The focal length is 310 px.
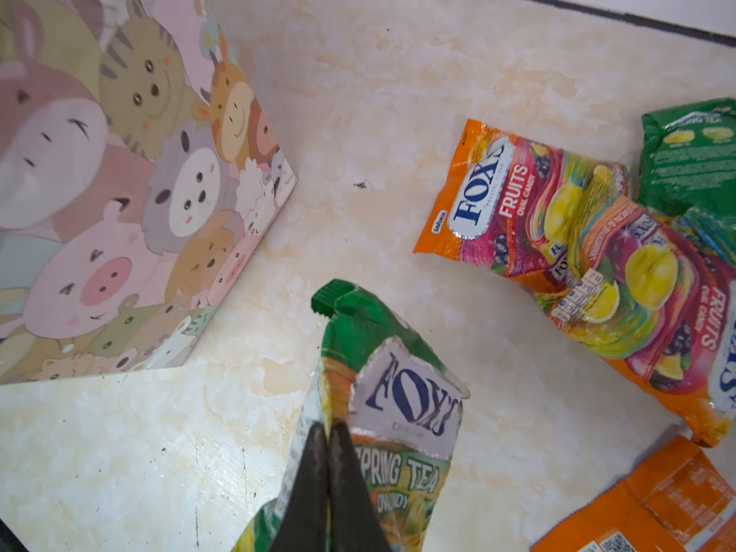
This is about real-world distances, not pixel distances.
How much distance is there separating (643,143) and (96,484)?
0.584 meters

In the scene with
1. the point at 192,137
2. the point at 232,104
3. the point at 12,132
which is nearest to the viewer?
the point at 12,132

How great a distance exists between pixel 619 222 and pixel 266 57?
40.5 centimetres

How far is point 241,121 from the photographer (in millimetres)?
192

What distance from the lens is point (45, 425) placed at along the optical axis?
258mm

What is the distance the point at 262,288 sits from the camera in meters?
0.294

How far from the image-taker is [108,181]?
0.119m

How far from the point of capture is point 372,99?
0.352 m

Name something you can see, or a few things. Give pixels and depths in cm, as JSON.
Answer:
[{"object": "tabletop", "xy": [376, 120], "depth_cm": 34.4}]

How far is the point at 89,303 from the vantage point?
0.453ft

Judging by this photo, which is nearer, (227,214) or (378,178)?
(227,214)

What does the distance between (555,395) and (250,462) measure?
25.3 cm

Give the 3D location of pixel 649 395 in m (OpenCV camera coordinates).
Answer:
(0.214, 0.085, 0.273)

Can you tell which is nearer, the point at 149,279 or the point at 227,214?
the point at 149,279

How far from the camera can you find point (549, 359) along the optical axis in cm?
27.9

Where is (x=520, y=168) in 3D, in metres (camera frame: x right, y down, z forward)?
(0.128, -0.087, 0.282)

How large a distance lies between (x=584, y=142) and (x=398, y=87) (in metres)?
0.197

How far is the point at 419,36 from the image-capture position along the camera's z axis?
0.375 m
